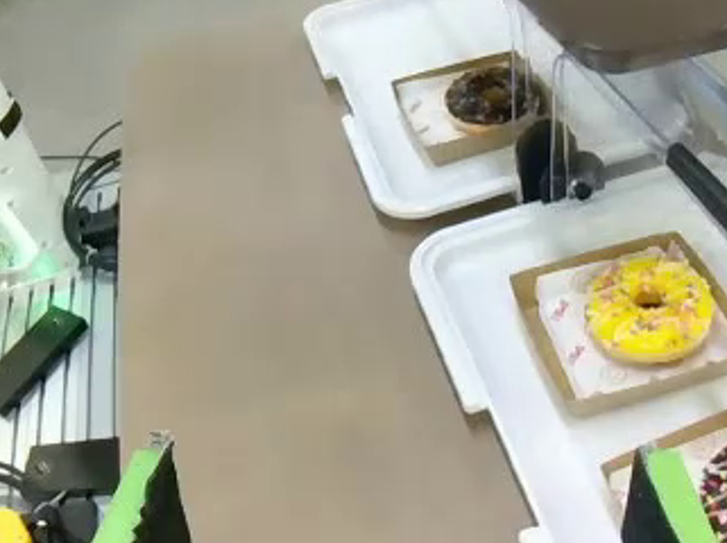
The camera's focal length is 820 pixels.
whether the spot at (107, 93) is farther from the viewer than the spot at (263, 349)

Yes.

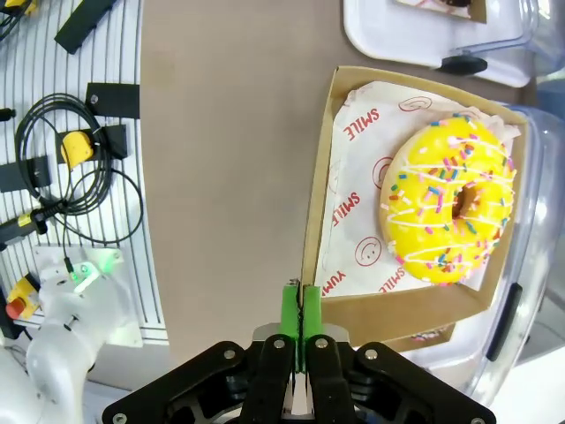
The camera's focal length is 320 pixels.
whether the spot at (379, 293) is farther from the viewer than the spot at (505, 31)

No.

